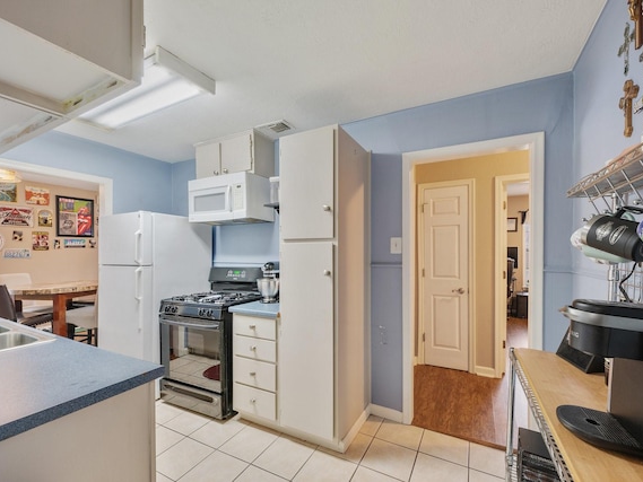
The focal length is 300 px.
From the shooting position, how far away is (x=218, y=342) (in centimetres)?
232

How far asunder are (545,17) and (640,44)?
493 mm

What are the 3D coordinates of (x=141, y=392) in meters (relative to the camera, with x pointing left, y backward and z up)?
(0.58, -0.97, -0.49)

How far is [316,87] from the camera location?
1.98m

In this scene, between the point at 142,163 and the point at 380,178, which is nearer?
the point at 380,178

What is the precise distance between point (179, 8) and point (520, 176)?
310cm

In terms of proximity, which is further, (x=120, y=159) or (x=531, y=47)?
(x=120, y=159)

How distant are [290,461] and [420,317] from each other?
6.77 feet

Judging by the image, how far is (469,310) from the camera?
3.12 metres

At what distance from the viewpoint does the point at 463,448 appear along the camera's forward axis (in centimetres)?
192

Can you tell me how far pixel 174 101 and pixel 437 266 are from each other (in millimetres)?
2892

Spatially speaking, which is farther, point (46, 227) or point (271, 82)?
point (46, 227)

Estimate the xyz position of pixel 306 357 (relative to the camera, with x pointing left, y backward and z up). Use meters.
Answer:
(0.09, -1.94, -0.76)

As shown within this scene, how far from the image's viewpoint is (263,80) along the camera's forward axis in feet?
6.22

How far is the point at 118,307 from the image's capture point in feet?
9.02

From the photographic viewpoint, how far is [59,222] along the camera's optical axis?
4.94 meters

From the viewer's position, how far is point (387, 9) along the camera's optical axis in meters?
1.33

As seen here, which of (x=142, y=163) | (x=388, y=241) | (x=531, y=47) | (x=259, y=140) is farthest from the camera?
(x=142, y=163)

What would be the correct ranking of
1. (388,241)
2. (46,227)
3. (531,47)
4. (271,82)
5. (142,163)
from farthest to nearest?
(46,227) → (142,163) → (388,241) → (271,82) → (531,47)

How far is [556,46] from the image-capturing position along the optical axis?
61.5 inches

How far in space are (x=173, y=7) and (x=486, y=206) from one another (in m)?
3.06

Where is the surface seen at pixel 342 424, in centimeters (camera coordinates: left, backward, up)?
(-14, -191, -118)

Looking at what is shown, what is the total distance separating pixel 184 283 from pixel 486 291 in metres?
3.08
